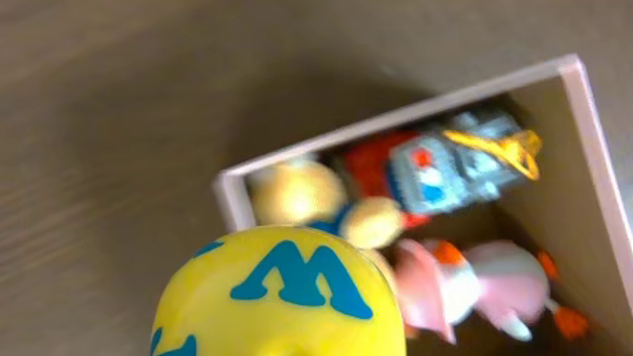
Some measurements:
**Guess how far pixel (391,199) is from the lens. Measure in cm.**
24.8 cm

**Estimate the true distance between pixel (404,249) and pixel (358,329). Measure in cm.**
21.8 cm

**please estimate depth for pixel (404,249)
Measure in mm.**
280 mm

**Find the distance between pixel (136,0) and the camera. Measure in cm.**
28.1 cm

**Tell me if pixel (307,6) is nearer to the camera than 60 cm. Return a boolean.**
True

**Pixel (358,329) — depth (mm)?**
68 mm

